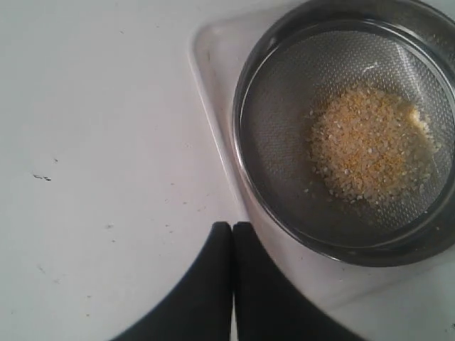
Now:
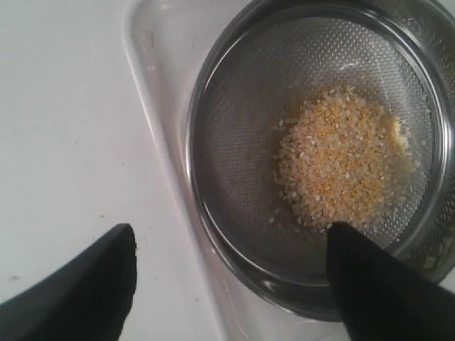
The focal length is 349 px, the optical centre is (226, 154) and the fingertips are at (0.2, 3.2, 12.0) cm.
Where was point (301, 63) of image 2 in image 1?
[326, 66]
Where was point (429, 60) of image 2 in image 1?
[440, 57]
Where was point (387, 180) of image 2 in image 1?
[408, 155]
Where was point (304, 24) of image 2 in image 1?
[326, 36]
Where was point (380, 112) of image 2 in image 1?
[399, 101]
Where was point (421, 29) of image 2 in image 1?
[426, 31]
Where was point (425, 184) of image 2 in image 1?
[449, 164]
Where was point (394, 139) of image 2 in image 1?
[411, 122]
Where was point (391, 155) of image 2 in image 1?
[409, 134]
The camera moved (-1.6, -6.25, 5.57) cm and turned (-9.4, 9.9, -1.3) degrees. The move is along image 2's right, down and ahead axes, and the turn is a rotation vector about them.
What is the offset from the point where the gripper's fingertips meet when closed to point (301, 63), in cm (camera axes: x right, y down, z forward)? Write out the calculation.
Match in image 1: (326, 66)
Lens distortion: small
Without the rotation = (326, 66) rotated by (9.4, -9.9, 1.3) degrees = (269, 8)
Shift in y = 8 - 63 = -55 px
Pixels from centre = 8 - 154 = -146 px
Depth = (focal length × move down - pixels from centre × move ahead) / shift = (349 × (-6.25) - (-146) × 5.57) / (-55) = (-2181.25 - (-813.22)) / (-55) = -1368.03 / (-55) = 24.9 cm
Right of the camera = (x - centre x) × depth / focal length = (301 - 226) × 24.9 / 349 = 5.4 cm
Down from the camera = (y - centre y) × depth / focal length = (63 - 154) × 24.9 / 349 = -6.5 cm
From the fingertips = (right, down, depth) - fingertips = (5.4, -6.5, 24.9) - (0.2, 3.2, 12.0) = (5.2, -9.7, 12.9) cm
Between the fingers? no
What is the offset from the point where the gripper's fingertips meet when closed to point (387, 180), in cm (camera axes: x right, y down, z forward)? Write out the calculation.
Match in image 1: (408, 155)
Lens distortion: small
Without the rotation = (408, 155) rotated by (9.4, -9.9, 1.3) degrees = (339, 102)
Shift in y = 102 - 180 = -78 px
Pixels from centre = 102 - 154 = -52 px
Depth = (focal length × move down - pixels from centre × move ahead) / shift = (349 × (-6.25) - (-52) × 5.57) / (-78) = (-2181.25 - (-289.64)) / (-78) = -1891.61 / (-78) = 24.3 cm
Right of the camera = (x - centre x) × depth / focal length = (387 - 226) × 24.3 / 349 = 11.2 cm
Down from the camera = (y - centre y) × depth / focal length = (180 - 154) × 24.3 / 349 = 1.8 cm
From the fingertips = (right, down, depth) - fingertips = (11.2, 1.8, 24.3) - (0.2, 3.2, 12.0) = (11.0, -1.4, 12.3) cm
Between the fingers? no
